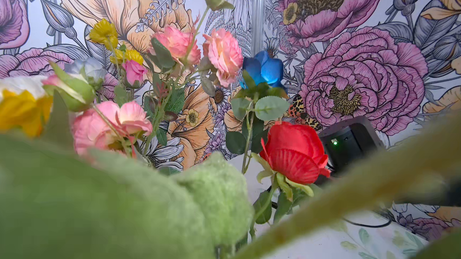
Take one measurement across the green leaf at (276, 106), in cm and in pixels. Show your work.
Actual size ≈ 4.4 cm
Edges: (255, 110), (289, 105)
Size in pixels = √((289 - 255)² + (110 - 105)²) = 34 px
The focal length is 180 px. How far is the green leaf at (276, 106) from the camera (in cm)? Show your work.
Depth = focal length · actual size / size in pixels = 180 · 4.4 / 34 = 23.3 cm
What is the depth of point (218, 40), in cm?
24.0
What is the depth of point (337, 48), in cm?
57.4
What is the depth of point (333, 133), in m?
0.282
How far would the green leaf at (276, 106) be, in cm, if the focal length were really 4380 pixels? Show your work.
Depth = focal length · actual size / size in pixels = 4380 · 4.4 / 34 = 566.8 cm
